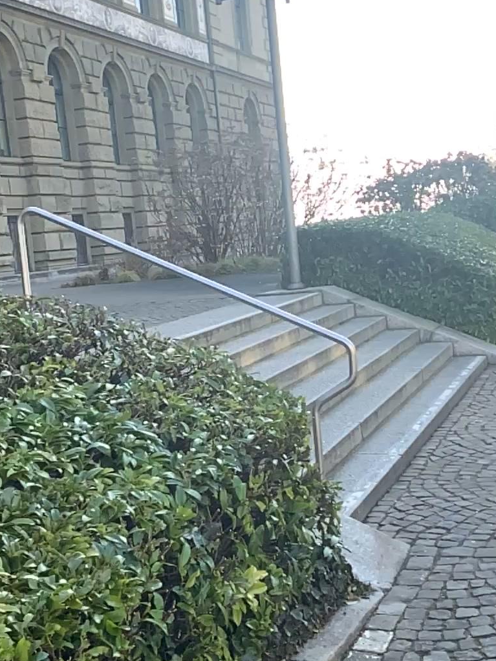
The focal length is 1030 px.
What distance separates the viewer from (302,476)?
13.9 feet

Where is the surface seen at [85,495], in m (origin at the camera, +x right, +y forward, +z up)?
(-0.46, 2.90, -0.46)

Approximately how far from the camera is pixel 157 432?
355 cm

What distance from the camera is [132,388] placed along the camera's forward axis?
149 inches

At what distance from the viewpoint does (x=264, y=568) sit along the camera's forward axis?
3.55 meters

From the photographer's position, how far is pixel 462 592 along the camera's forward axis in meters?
4.34

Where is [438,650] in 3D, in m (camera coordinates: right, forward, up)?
(0.70, 3.79, -1.17)

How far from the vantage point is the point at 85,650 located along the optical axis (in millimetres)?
2429

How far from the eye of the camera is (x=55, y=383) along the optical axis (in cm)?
352

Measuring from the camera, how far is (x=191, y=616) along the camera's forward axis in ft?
9.87

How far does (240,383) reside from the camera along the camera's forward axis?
14.0 feet
